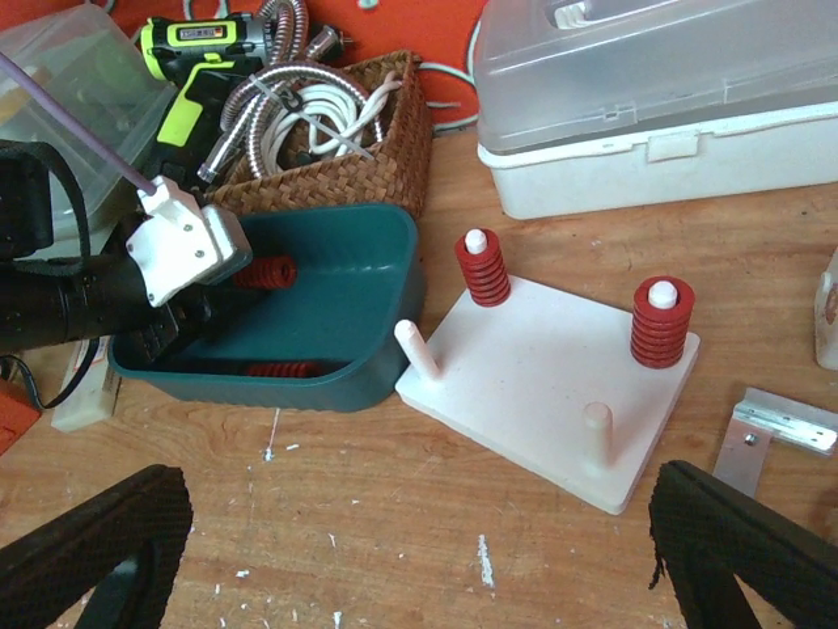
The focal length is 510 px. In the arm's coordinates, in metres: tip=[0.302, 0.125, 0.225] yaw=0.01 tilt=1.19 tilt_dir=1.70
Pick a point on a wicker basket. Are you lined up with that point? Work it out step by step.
Wicker basket: at (394, 177)
Spot straight below the gripper: below the picture
Error right in the picture ≈ -0.068 m
Error up in the picture ≈ 0.321 m
Picture right, in the arm's axes = (cos(yaw), sin(yaw)) = (cos(0.01), sin(0.01)) = (1.000, 0.010)
Picture up, in the arm's axes = (-sin(yaw), cos(yaw)) = (-0.010, 1.000)
Move = error right × picture right + error up × picture up = -0.068 × (1.000, 0.010) + 0.321 × (-0.010, 1.000) = (-0.071, 0.320) m
New position = tip + move = (0.302, 0.125) + (-0.071, 0.320) = (0.231, 0.445) m
Distance to move = √((-0.071)² + 0.320²) = 0.328 m
Lined up (within 0.02 m)? 0.328 ≥ 0.02, so no
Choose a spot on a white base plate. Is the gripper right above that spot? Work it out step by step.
White base plate: at (525, 361)
Spot straight below the gripper: below the picture
Error right in the picture ≈ 0.013 m
Error up in the picture ≈ 0.156 m
Picture right, in the arm's axes = (cos(yaw), sin(yaw)) = (cos(0.01), sin(0.01)) = (1.000, 0.010)
Picture up, in the arm's axes = (-sin(yaw), cos(yaw)) = (-0.010, 1.000)
Move = error right × picture right + error up × picture up = 0.013 × (1.000, 0.010) + 0.156 × (-0.010, 1.000) = (0.011, 0.156) m
New position = tip + move = (0.302, 0.125) + (0.011, 0.156) = (0.313, 0.281) m
Distance to move = √(0.011² + 0.156²) = 0.156 m
Lined up (within 0.02 m)? 0.156 ≥ 0.02, so no
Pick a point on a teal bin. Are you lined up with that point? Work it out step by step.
Teal bin: at (359, 282)
Spot straight below the gripper: below the picture
Error right in the picture ≈ -0.118 m
Error up in the picture ≈ 0.268 m
Picture right, in the arm's axes = (cos(yaw), sin(yaw)) = (cos(0.01), sin(0.01)) = (1.000, 0.010)
Picture up, in the arm's axes = (-sin(yaw), cos(yaw)) = (-0.010, 1.000)
Move = error right × picture right + error up × picture up = -0.118 × (1.000, 0.010) + 0.268 × (-0.010, 1.000) = (-0.121, 0.267) m
New position = tip + move = (0.302, 0.125) + (-0.121, 0.267) = (0.181, 0.392) m
Distance to move = √((-0.121)² + 0.267²) = 0.293 m
Lined up (within 0.02 m)? 0.293 ≥ 0.02, so no
